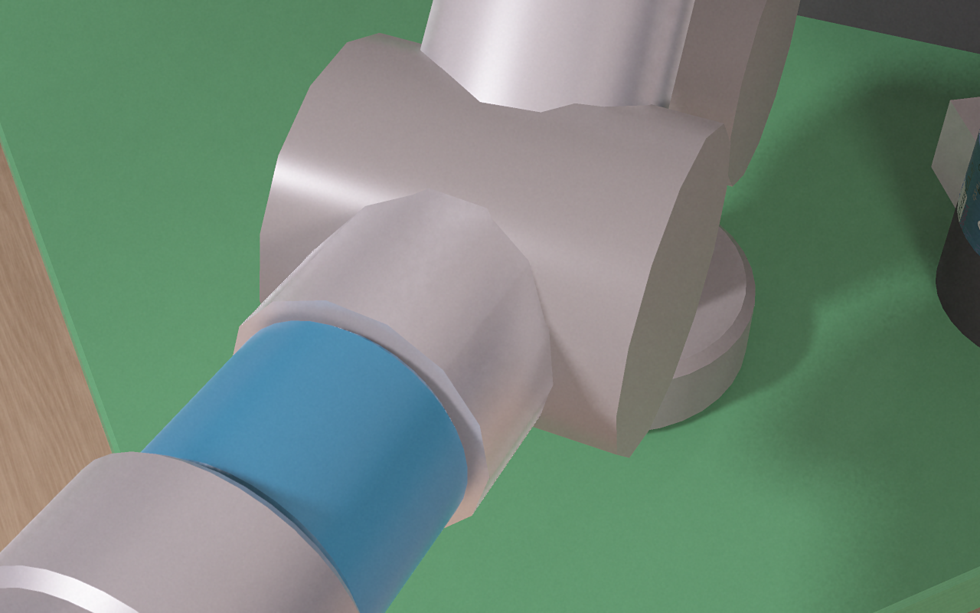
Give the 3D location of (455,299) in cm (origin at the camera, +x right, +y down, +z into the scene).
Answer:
(-0.7, -0.1, 30.2)

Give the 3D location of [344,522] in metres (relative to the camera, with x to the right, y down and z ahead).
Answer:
(-0.026, 0.039, 0.268)

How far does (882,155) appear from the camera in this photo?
0.671 metres

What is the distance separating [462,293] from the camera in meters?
0.304

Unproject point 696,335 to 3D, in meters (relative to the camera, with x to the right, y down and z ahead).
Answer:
(0.076, 0.011, 0.546)

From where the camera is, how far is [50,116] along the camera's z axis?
2.262 ft

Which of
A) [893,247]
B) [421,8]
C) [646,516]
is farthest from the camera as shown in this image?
[421,8]

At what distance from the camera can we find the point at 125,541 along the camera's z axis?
0.798ft

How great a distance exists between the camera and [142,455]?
10.27 inches

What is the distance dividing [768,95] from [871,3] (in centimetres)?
25.8

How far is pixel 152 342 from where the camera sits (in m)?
0.591

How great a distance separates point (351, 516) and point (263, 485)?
0.058 feet

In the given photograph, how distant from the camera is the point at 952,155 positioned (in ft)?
2.106

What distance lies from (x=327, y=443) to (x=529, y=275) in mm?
67

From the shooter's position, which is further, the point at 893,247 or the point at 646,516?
the point at 893,247

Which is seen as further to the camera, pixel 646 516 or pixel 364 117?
pixel 646 516

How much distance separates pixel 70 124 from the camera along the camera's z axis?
685 millimetres

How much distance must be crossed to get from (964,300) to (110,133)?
38.3 centimetres

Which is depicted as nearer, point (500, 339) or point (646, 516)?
point (500, 339)

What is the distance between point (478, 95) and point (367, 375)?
82 millimetres

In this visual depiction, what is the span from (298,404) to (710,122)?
124mm

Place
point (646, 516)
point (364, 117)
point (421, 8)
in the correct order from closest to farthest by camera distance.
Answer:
point (364, 117)
point (646, 516)
point (421, 8)

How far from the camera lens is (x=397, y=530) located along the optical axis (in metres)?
0.279
